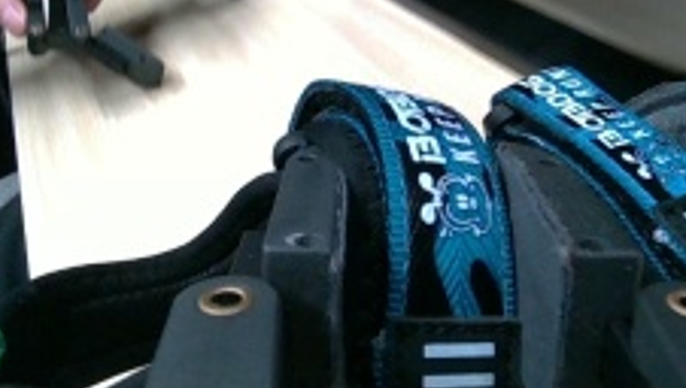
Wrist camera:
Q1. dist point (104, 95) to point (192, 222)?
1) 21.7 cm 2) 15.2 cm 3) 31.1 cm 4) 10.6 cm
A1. 2

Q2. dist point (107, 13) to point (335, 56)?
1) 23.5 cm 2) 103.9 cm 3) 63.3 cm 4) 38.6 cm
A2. 1

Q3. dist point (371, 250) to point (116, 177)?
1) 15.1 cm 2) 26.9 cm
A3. 2

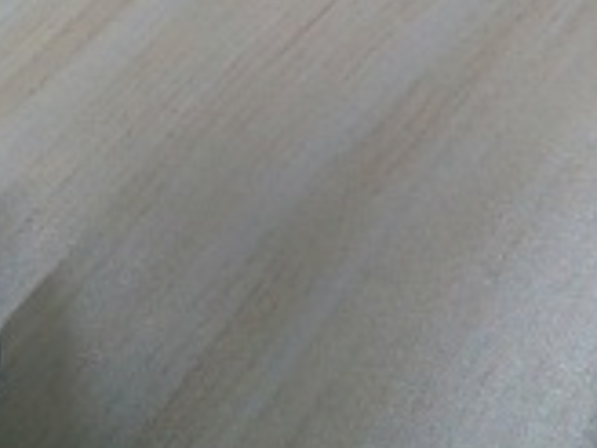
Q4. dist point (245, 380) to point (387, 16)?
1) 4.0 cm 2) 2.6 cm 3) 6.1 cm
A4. 3

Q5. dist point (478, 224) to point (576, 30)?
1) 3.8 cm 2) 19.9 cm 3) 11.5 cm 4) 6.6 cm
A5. 1

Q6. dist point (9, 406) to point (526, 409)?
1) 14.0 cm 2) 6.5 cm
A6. 2

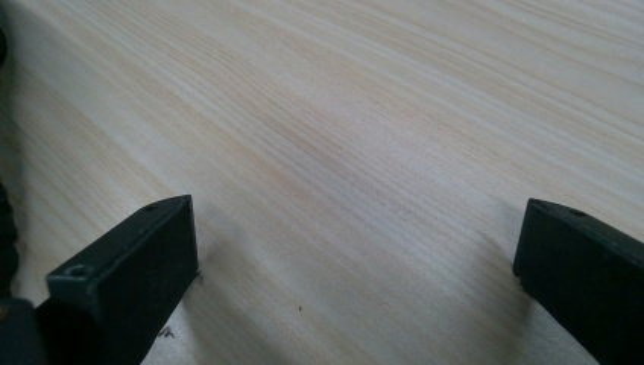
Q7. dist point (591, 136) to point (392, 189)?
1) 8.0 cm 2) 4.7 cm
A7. 1

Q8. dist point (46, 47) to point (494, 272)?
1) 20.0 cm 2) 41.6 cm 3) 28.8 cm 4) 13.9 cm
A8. 1

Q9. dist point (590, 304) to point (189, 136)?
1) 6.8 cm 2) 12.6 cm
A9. 2

